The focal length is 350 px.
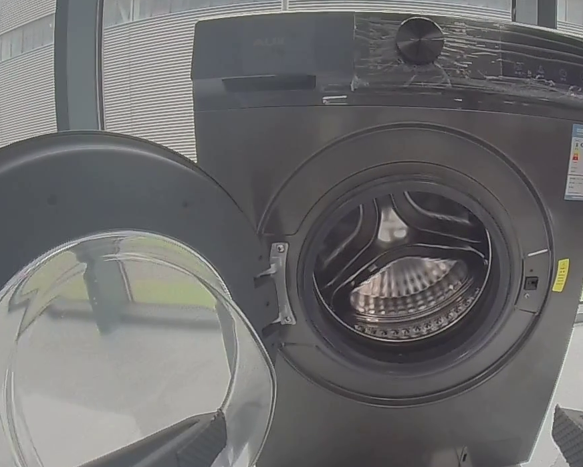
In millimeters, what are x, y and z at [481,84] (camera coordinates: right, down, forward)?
(224, -188, 362)

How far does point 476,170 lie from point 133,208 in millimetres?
396

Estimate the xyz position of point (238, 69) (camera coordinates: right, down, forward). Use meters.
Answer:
(-0.073, -0.203, 0.420)

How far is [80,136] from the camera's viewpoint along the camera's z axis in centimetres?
27.8

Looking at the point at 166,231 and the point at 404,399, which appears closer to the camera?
the point at 166,231

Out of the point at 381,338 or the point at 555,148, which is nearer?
the point at 555,148

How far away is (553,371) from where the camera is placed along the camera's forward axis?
1.521 ft

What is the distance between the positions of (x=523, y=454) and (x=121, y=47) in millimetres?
1649

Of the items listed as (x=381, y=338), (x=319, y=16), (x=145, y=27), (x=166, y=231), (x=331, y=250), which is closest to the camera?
(x=166, y=231)

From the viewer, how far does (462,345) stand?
487mm

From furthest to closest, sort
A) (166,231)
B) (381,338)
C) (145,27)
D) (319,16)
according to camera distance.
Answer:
1. (145,27)
2. (381,338)
3. (319,16)
4. (166,231)

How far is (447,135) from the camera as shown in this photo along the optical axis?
0.40m

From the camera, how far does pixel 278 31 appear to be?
404mm

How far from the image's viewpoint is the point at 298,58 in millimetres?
402

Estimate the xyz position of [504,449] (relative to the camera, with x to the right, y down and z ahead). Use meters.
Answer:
(0.404, 0.445, 0.533)

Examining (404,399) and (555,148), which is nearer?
(555,148)

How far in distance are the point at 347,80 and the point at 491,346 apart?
45.4cm

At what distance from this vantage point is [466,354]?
1.593ft

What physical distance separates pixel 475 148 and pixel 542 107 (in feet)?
0.36

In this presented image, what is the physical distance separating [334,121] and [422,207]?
174 millimetres

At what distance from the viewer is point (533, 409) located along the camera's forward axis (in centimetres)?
49.4

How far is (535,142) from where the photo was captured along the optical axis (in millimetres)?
372

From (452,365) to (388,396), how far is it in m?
0.12
